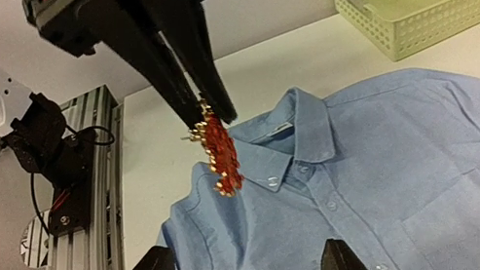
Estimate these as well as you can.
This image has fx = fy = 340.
### Holding the gripper still, which way must the buttoned collar near (303, 112) be shifted, right or left as the camera sees it, to end up at the gripper?
1. right 2. left
2. left

### Suppose the buttoned collar near (303, 112) is slid to the left in the camera's view while the gripper stays still. Relative to the gripper, is the buttoned collar near (303, 112) moving away from it or toward it?
1. toward it 2. away from it
1. toward it

